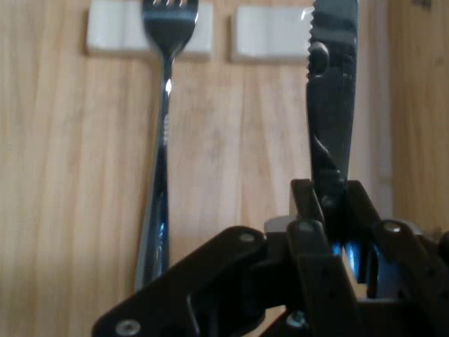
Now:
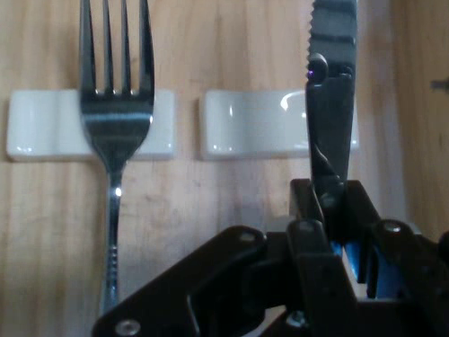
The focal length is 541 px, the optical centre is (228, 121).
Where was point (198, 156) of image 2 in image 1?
[228, 60]
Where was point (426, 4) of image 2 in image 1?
out of view
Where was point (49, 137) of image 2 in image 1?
[118, 35]
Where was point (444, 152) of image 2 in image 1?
[420, 56]
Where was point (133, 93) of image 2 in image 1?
[182, 4]
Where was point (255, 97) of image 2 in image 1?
[276, 12]
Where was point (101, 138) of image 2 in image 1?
[157, 37]
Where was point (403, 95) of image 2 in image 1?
[394, 19]
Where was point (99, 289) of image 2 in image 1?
[152, 153]
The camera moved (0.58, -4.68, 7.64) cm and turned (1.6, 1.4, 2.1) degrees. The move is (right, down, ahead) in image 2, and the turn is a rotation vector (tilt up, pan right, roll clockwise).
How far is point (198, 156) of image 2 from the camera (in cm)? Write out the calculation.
Same point in image 1: (228, 60)
Lens distortion: small
Corrected for the turn = (228, 60) rotated by (-1.6, -1.4, -2.1) degrees = (213, 76)
Shift in y = 76 - 156 = -80 px
Pixels from centre = 76 - 121 = -45 px
Depth = (focal length * move down - pixels from centre * move ahead) / shift = (541 * (-4.68) - (-45) * 7.64) / (-80) = (-2531.88 - (-343.8)) / (-80) = -2188.08 / (-80) = 27.4 cm
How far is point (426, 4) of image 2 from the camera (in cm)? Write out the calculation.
Same point in image 1: out of view, so can't triangulate
Depth ≈ 26.4 cm
